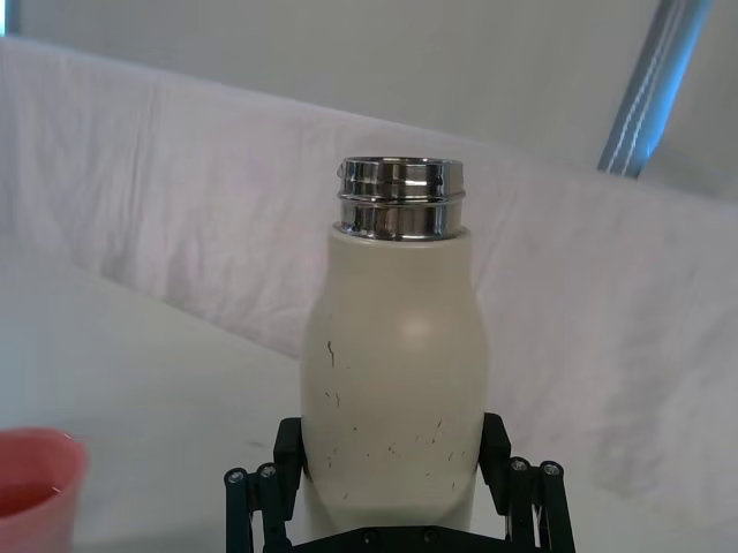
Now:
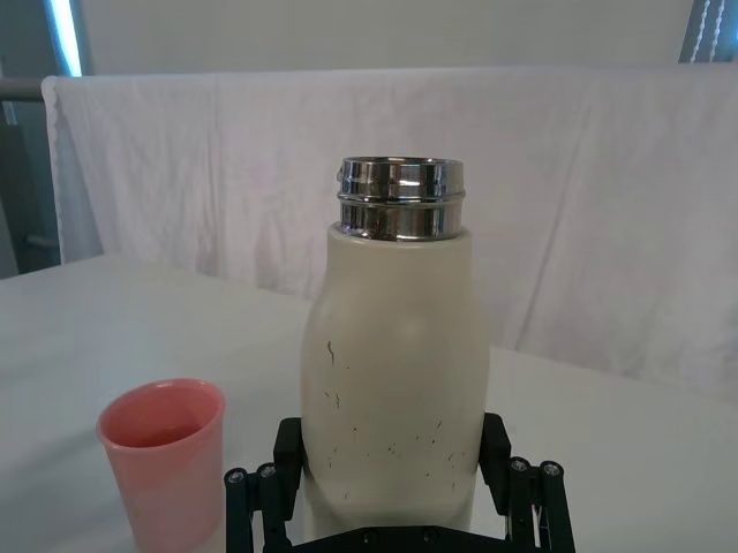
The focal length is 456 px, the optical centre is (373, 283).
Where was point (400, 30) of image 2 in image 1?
[357, 67]
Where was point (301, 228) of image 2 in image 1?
[223, 248]
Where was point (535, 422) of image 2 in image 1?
hidden
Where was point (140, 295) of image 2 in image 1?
[26, 294]
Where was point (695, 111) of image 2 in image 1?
[606, 214]
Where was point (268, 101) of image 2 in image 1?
[209, 113]
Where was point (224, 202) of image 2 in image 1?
[144, 205]
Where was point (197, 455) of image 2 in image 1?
[41, 530]
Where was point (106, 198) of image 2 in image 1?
[7, 174]
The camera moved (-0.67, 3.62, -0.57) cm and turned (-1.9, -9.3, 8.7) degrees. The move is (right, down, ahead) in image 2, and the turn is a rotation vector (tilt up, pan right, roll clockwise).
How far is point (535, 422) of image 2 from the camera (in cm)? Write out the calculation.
Same point in image 1: hidden, so can't triangulate
Depth by eye ≈ 39.4 cm
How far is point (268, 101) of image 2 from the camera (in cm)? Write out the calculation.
Same point in image 1: (209, 113)
Lens distortion: small
Without the rotation = (209, 113) rotated by (1.9, 9.3, -8.7) degrees = (263, 125)
Parallax in y = 125 − 101 = 24 px
Pixels from centre = 125 − 283 = -158 px
Depth = (focal length × move down − pixels from centre × move ahead) / parallax = (456 × 3.62 − (-158) × (-0.57)) / 24 = (1650.72 − 90.06) / 24 = 1560.66 / 24 = 65.0 cm
